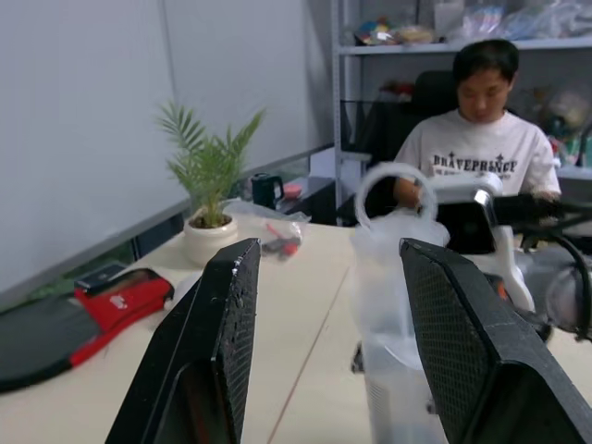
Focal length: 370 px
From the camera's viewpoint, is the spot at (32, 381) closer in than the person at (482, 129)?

yes

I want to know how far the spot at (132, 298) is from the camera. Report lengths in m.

The camera is 0.54 metres from the spot at (132, 298).

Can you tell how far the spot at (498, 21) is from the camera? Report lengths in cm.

133 centimetres, roughly.

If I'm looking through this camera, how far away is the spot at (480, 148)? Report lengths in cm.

Approximately 114 centimetres.

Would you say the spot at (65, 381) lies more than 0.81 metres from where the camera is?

no

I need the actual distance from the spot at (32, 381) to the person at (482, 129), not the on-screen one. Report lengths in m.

About 1.24 metres, straight-line.

